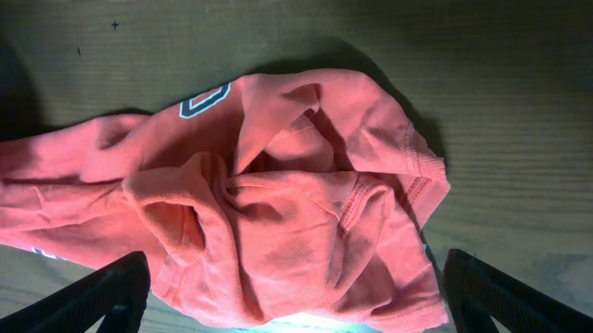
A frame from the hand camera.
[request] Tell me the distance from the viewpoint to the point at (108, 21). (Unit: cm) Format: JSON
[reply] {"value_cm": 22.9}
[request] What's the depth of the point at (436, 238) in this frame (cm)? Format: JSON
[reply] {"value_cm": 22.4}
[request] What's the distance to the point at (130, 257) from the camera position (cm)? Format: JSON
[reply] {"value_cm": 8.7}
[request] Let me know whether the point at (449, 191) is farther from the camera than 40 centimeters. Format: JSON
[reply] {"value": false}
